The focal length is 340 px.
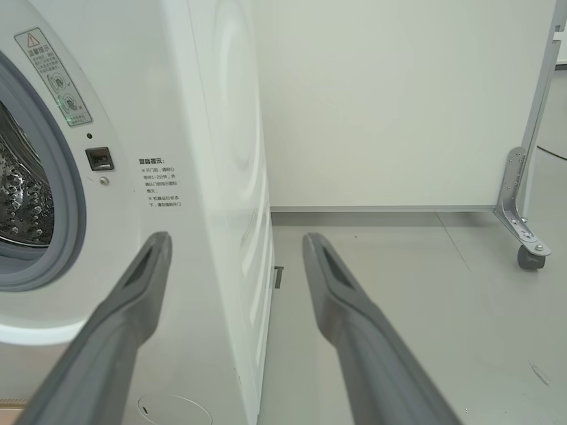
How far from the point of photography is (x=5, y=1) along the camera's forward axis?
0.741ft

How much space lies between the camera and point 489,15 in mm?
774

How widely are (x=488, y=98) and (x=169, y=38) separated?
82.8 centimetres

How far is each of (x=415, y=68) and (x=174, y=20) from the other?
0.715 meters

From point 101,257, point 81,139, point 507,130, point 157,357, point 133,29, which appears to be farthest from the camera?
point 507,130

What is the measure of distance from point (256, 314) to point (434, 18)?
2.337ft

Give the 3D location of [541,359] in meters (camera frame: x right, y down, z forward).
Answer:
(0.457, 0.264, 0.649)

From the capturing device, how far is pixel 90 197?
0.304 m

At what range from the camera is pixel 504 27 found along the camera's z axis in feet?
2.576

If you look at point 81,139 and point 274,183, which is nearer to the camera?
point 81,139

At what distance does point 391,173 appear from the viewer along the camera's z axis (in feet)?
3.081

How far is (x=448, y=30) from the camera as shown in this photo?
78.8 centimetres

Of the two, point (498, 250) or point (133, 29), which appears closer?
point (133, 29)

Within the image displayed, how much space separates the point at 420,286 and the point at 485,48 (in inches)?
20.85

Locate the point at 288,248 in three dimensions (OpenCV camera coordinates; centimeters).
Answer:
(0.8, 10.2, 97.4)

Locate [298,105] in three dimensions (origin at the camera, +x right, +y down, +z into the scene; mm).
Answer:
(28, -265, 861)

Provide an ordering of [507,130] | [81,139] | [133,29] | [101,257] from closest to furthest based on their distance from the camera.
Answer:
[133,29], [81,139], [101,257], [507,130]

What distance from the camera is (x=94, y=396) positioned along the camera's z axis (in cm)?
5.3

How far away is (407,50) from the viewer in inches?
31.75

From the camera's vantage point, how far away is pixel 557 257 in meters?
0.905

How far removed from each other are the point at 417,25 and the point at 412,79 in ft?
0.348

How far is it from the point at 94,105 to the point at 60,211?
12.0 centimetres

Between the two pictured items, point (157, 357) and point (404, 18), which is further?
point (404, 18)
